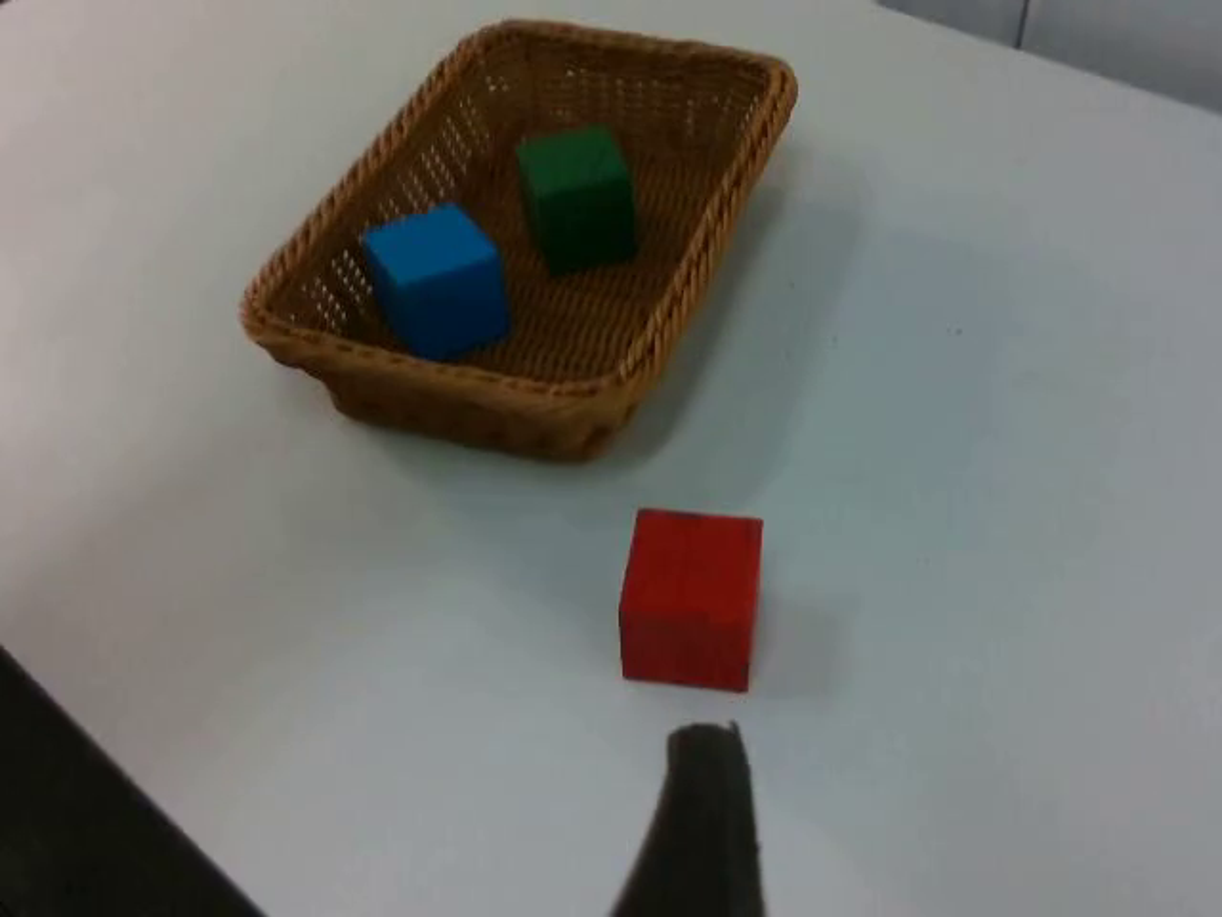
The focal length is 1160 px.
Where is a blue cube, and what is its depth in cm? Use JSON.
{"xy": [440, 281], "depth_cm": 53.6}
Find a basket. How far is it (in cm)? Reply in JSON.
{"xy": [697, 113], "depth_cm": 66.4}
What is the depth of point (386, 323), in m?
0.585
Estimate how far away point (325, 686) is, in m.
0.463
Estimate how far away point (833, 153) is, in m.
0.690
